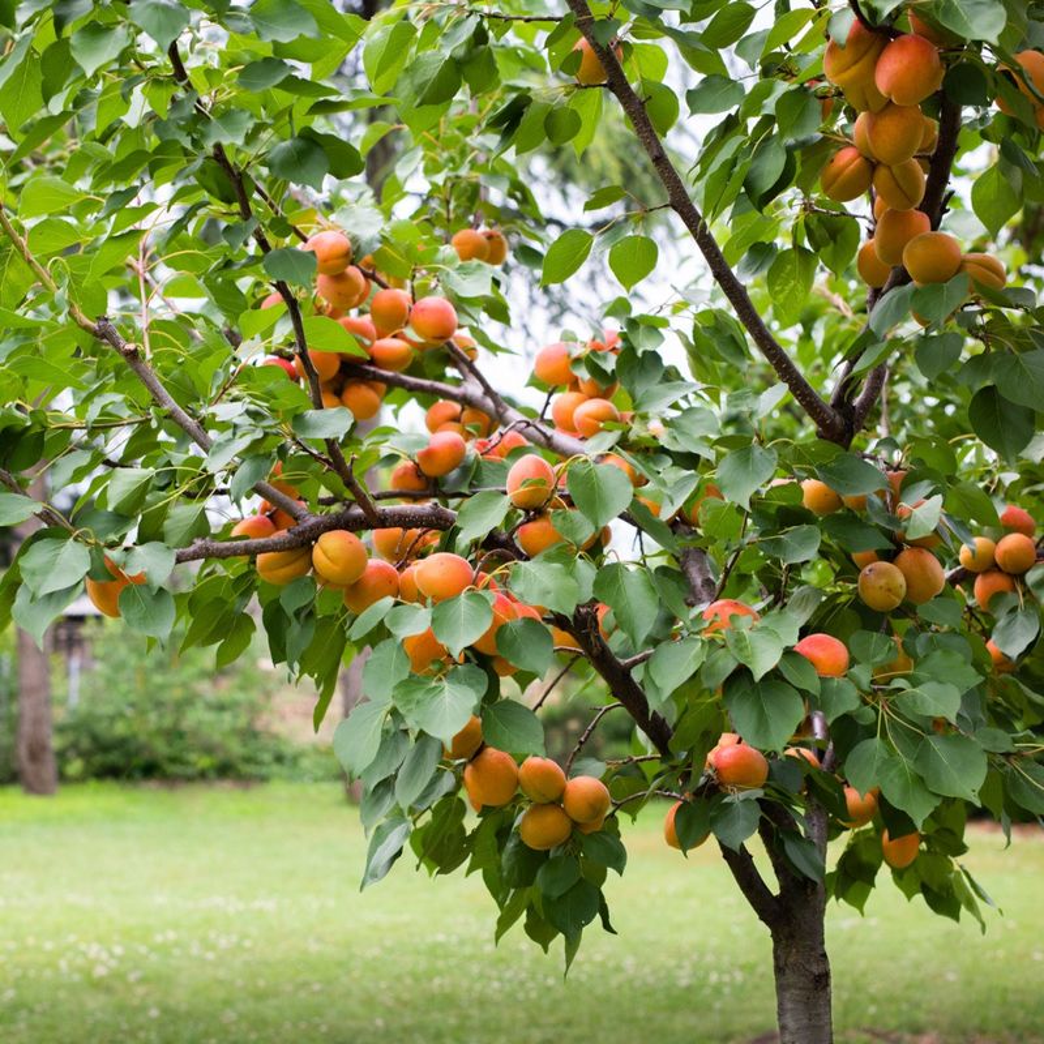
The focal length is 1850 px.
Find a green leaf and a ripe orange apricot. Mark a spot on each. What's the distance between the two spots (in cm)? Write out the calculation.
Green leaf: at (764, 710), depth ~ 143.8 cm
Ripe orange apricot: at (908, 69), depth ~ 132.5 cm
Gap across the image ~ 47.9 cm
Depth gap = 143.8 - 132.5 = 11.3 cm
Total distance = sqrt(gap across the image**2 + depth gap**2) = sqrt(47.9**2 + 11.3**2) = 49.2 cm
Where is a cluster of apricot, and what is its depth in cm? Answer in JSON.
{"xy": [897, 158], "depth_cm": 142.3}
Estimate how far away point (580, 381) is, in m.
1.934
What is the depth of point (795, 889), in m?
1.824
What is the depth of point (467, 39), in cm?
147.8
